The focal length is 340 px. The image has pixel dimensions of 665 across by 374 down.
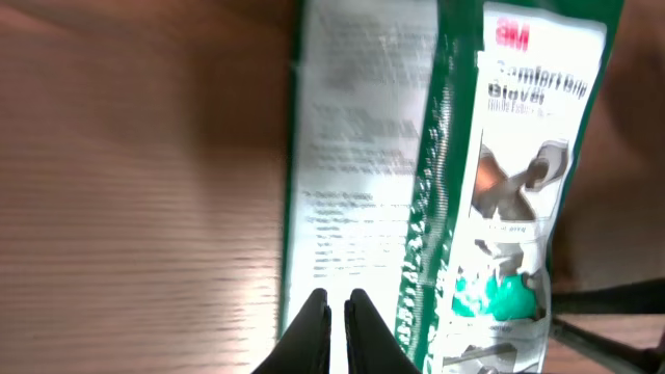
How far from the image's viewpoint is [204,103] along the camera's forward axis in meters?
0.128

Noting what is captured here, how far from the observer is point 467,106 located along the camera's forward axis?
0.138m

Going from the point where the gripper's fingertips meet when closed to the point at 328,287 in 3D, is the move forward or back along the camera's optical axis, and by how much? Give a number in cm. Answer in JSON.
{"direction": "forward", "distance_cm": 4.8}

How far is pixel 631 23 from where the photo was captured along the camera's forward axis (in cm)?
15.9

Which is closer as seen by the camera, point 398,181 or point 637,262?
point 398,181

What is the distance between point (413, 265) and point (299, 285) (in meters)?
0.050

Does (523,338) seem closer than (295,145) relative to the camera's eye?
No

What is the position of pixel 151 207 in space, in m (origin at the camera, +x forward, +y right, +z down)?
(0.131, -0.072, 0.008)

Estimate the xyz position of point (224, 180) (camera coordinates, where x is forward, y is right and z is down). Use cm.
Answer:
(13.5, -4.4, -0.3)

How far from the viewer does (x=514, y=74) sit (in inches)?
5.34

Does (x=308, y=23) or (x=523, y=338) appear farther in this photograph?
(x=523, y=338)

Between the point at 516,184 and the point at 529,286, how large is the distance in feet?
0.163

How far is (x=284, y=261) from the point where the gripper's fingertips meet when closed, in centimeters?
5.5

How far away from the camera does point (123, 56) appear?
0.391 ft

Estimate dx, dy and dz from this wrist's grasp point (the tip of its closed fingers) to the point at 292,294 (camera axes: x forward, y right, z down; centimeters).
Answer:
(5.4, -1.8, 1.3)

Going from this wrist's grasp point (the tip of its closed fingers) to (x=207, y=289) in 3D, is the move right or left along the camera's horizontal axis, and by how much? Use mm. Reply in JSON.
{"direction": "left", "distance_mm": 53}

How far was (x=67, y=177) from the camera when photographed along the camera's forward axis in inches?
4.83

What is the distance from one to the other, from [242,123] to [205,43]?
0.032 metres

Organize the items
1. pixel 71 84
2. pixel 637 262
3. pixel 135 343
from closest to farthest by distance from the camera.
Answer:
pixel 71 84
pixel 135 343
pixel 637 262

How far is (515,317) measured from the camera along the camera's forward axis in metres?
0.156

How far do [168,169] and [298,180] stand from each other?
0.050 m

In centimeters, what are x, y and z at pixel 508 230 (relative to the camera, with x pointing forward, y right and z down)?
(14.6, 7.6, 1.8)

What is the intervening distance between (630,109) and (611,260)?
8.2 centimetres

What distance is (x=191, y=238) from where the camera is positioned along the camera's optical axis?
13.6 cm

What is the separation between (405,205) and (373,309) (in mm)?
70

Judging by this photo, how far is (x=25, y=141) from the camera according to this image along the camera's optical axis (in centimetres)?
11.8

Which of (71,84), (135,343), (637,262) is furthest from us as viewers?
(637,262)
